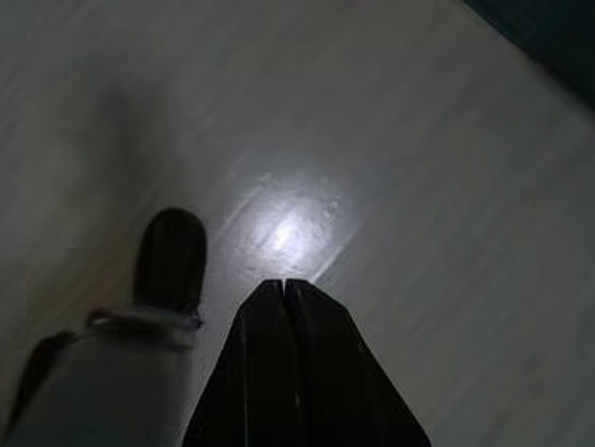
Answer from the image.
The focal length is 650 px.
> What's the distance to the spot at pixel x=326, y=161 from the camera position? No need to be exact. Don't use digits.
Sixty-six centimetres.
> What's the distance from my viewpoint to the spot at pixel x=344, y=136? No need to be exact. Don't use digits.
Sixty-six centimetres.
> If I'm looking through this camera, how far away is the spot at pixel x=112, y=186? No need to be exact. Don't use digits.
Sixty-four centimetres.
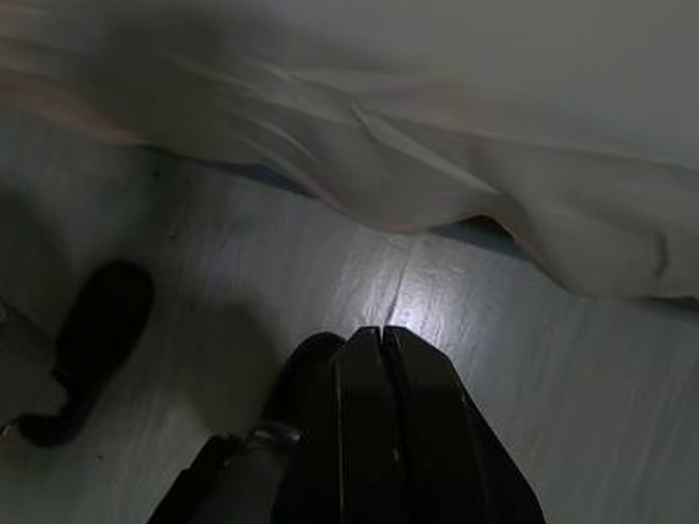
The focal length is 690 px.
> What's the distance to the spot at pixel x=152, y=281 from the camera position? No need to be exact. Don't use digits.
Sixty-three centimetres.
> What's the distance from my viewpoint to the spot at pixel x=199, y=220? No need to be exact. Don't use digits.
Sixty-three centimetres.
> If I'm looking through this camera, how far away is the spot at pixel x=43, y=484? No need to be exact. Don't use digits.
Sixty-three centimetres.
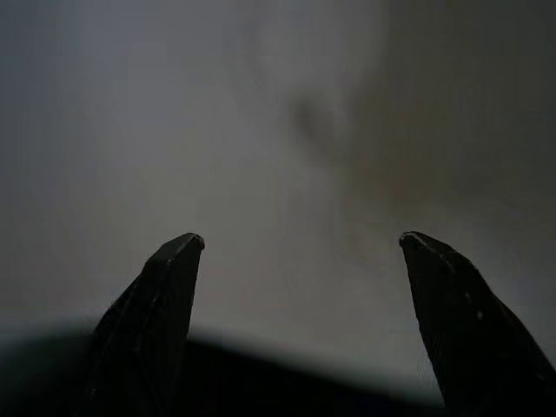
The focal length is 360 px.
> What's the distance to the spot at pixel x=191, y=237 from the camera position? No need to be exact. Don't use digits.
Ten centimetres.
> What's the distance from my viewpoint to the spot at pixel x=191, y=283? No need to be exact. Don't use digits.
Nine centimetres.
> If I'm looking through this camera, how far away is the spot at pixel x=184, y=289? No need to be exact. Don't use digits.
Nine centimetres.
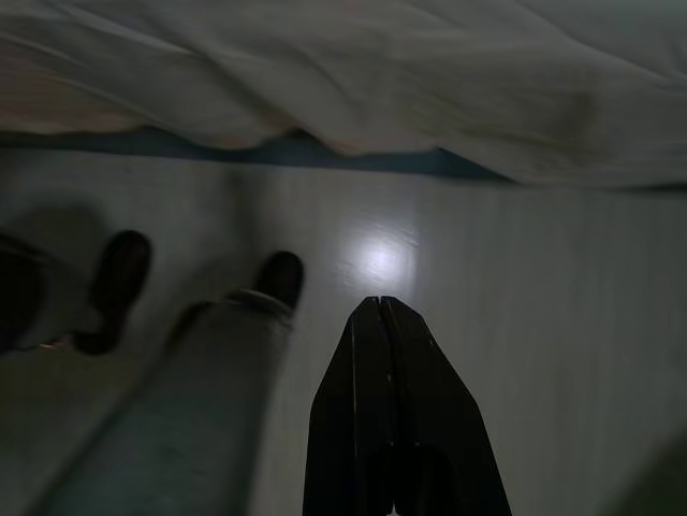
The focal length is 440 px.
> What's the distance to the spot at pixel x=53, y=26 from the camera position? No need to be exact. Don't use digits.
Twenty-three centimetres.
> What's the distance from my viewpoint to the spot at pixel x=326, y=210? No need to be exact. Don't use digits.
Sixty-four centimetres.
> If I'm looking through this camera, how far away is the spot at pixel x=517, y=167? No need to be exact. Don't use digits.
Forty-four centimetres.
